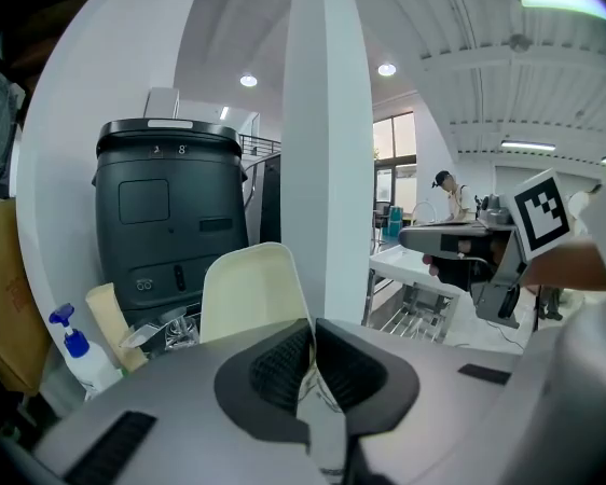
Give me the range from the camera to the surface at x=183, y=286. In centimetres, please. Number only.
46.9
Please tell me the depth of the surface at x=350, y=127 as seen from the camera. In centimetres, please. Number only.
37.1
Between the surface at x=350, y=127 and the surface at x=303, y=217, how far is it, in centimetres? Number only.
28.2
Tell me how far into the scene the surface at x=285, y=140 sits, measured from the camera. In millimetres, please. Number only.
482
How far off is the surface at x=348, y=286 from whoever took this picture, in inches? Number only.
19.2
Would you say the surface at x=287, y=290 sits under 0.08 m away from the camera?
no
